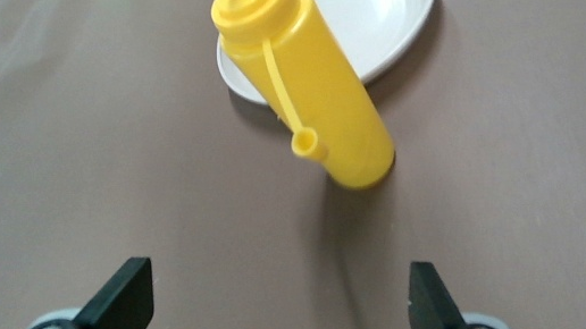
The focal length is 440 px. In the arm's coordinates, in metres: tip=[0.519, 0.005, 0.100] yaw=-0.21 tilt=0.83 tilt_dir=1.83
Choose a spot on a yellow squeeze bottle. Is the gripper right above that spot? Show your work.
Yellow squeeze bottle: at (277, 38)
Spot straight below the gripper: (374, 312)
Gap right in the image: about 0.013 m, after correcting for the viewing angle (in raw pixels, the point is left of the landing spot)
Gap up in the image: about 0.084 m
Image right, in the arm's axes = (cos(yaw), sin(yaw)) = (cos(-0.21), sin(-0.21)) = (0.978, -0.208)
Image up, in the arm's axes = (-sin(yaw), cos(yaw)) = (0.208, 0.978)
Move = gap right * image right + gap up * image up = 0.013 * (0.978, -0.208) + 0.084 * (0.208, 0.978) = (0.030, 0.079) m
Target = tip + move = (0.519, 0.005) + (0.030, 0.079) = (0.549, 0.084) m
Distance to move = sqrt(0.030^2 + 0.079^2) = 0.085 m
Lined up (within 0.02 m)? 0.085 >= 0.02, so no
